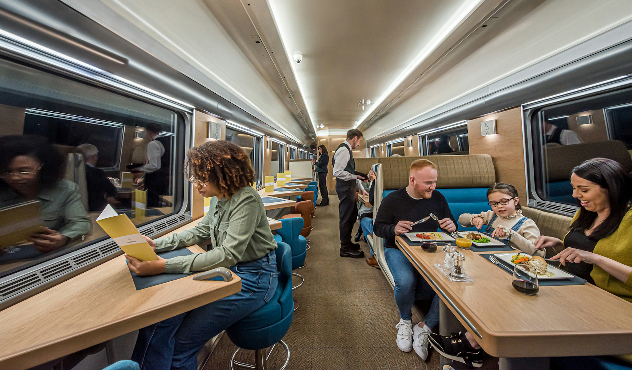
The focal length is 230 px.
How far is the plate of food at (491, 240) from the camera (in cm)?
174.0
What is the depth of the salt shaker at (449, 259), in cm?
131.0
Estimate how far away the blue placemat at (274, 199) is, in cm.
328.7
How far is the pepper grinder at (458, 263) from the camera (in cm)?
121.5
